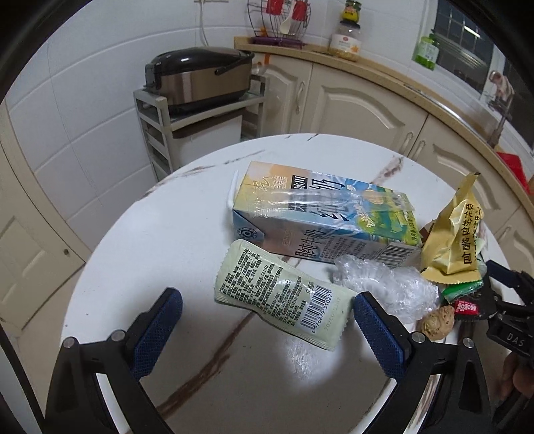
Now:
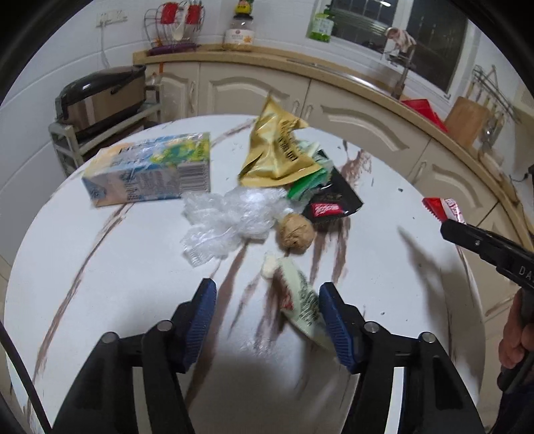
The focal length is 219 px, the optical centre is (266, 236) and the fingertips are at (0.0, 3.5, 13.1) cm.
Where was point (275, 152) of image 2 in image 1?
[453, 243]
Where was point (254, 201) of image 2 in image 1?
[417, 291]
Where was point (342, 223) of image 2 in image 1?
[465, 325]
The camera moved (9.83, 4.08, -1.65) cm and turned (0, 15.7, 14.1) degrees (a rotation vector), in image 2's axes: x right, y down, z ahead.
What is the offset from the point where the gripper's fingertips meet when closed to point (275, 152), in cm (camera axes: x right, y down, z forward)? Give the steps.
In image 1: (453, 243)
Lens distortion: too large to triangulate
Depth by eye: about 18.3 cm
Right of the camera: about 0.8 cm
Down from the camera: about -7.4 cm
From the fingertips = (right, down, depth) - fingertips = (0.8, -7.4, 18.3) - (0.0, 3.5, 13.1) = (0.8, -10.9, 5.2) cm
If I closed now, would that point be between the fingertips? no
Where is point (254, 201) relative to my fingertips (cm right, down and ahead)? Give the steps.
In image 1: (417, 291)
Lens distortion: too large to triangulate
Depth by eye: about 17.9 cm
Right of the camera = (x - centre x) * depth / focal length = (254 - 266) * 17.9 / 219 = -1.0 cm
Down from the camera = (y - centre y) * depth / focal length = (201 - 236) * 17.9 / 219 = -2.9 cm
From the fingertips = (right, down, depth) - fingertips = (-1.0, -2.9, 17.9) - (0.0, 3.5, 13.1) = (-1.0, -6.4, 4.8) cm
If I closed now, would that point be between the fingertips? no
